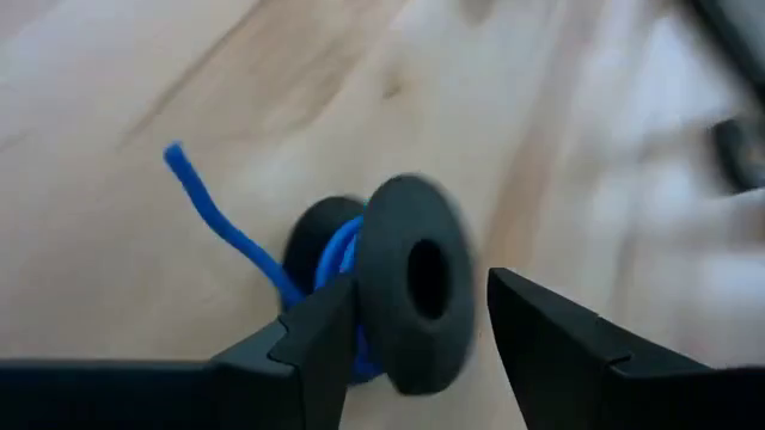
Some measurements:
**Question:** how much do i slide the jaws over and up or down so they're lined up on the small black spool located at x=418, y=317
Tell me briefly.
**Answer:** Shift it 0.001 m left and 0.008 m down.

